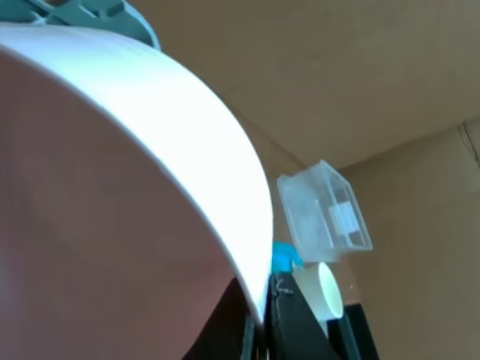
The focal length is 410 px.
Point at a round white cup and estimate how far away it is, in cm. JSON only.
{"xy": [316, 281], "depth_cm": 54.7}
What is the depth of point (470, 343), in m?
1.077
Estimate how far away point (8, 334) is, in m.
0.122
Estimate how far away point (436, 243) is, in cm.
118.5
